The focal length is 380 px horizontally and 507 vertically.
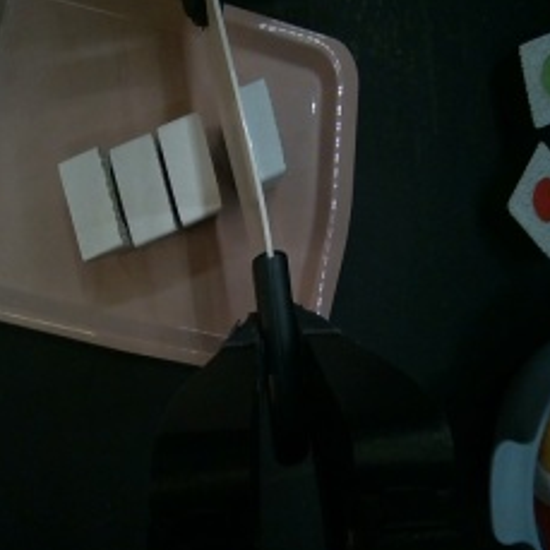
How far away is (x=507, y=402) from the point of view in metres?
0.201

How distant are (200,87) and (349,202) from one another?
0.307 ft

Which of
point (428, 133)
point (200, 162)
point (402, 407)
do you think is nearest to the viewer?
point (402, 407)

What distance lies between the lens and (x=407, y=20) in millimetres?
222

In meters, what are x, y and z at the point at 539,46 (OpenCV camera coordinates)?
(0.143, -0.092, 0.209)

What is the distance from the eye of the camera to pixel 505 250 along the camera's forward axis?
229 millimetres

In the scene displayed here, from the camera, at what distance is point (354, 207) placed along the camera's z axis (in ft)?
0.714

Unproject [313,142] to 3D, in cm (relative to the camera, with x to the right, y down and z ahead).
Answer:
(2.1, -5.5, 21.2)

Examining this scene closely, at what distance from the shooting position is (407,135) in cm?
22.1

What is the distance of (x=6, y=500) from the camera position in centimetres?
19.6

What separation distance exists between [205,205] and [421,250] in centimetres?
12.8

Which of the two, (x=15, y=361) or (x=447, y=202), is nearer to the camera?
(x=15, y=361)

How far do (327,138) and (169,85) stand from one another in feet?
0.290

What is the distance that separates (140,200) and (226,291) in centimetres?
6.2

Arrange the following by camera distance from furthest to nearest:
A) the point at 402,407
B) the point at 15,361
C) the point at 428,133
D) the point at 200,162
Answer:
the point at 428,133 → the point at 15,361 → the point at 200,162 → the point at 402,407

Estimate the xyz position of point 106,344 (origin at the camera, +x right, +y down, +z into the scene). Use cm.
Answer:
(-8.9, 2.8, 19.6)

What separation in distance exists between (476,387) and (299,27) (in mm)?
188

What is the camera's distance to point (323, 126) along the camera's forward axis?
211 millimetres

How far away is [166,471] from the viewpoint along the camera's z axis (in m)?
0.070

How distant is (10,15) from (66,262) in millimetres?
99

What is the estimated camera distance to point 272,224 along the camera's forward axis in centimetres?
21.1

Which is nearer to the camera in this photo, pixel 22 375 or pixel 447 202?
pixel 22 375
